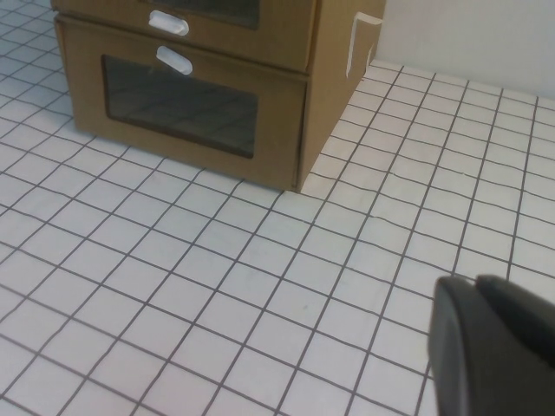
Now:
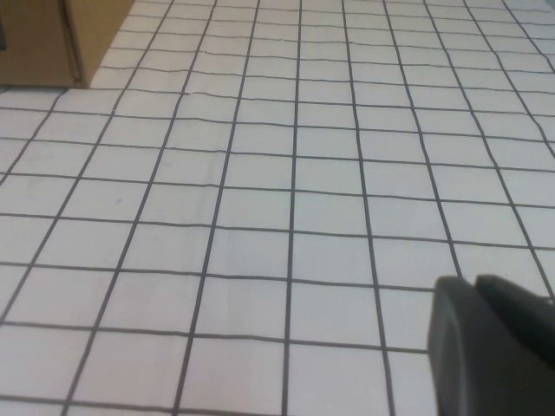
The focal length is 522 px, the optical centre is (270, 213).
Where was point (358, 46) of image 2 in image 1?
[530, 196]
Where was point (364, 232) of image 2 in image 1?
hidden
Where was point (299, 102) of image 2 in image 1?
[462, 247]
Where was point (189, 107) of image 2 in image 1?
[371, 230]
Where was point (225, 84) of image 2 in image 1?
[404, 213]
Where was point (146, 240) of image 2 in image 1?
[320, 349]
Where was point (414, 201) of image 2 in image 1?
hidden
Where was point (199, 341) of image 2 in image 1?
out of view
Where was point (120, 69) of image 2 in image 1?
[324, 178]
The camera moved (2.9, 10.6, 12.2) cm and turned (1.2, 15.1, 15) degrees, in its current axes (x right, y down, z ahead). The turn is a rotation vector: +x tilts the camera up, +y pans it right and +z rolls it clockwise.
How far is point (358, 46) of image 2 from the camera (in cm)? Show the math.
Match in image 1: (530, 196)
Lens distortion: small
Without the rotation = (530, 196) rotated by (-1.2, -15.1, -15) degrees = (366, 164)
Shift in y = 164 - 46 = 118 px
Pixels from centre = 164 - 213 = -49 px
Depth = (focal length * move down - pixels from centre * move ahead) / shift = (522 * 10.6 - (-49) * 12.2) / 118 = (5533.2 - (-597.8)) / 118 = 6131 / 118 = 52.0 cm
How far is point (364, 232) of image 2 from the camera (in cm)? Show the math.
Match in image 1: hidden, so can't triangulate
Depth ≈ 32.1 cm
